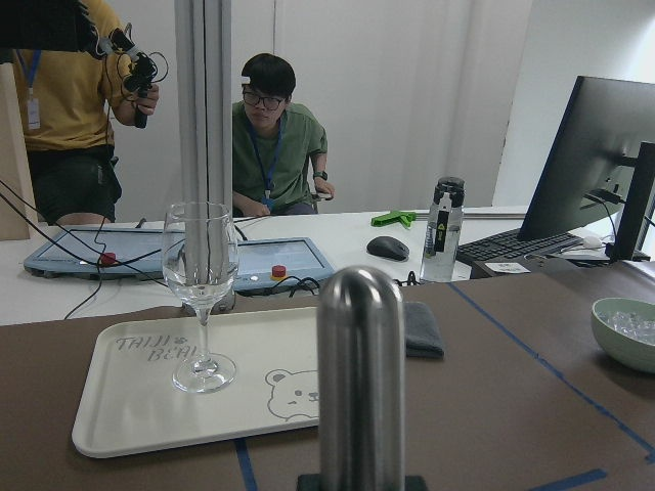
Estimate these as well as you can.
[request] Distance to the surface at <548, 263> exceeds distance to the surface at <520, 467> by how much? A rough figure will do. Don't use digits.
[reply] sixty centimetres
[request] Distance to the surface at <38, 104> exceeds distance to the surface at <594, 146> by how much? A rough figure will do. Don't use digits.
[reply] fifty-four centimetres
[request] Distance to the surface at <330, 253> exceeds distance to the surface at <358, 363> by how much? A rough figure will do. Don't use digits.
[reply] one hundred eight centimetres
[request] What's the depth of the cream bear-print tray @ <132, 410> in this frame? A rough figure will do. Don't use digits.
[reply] forty-eight centimetres
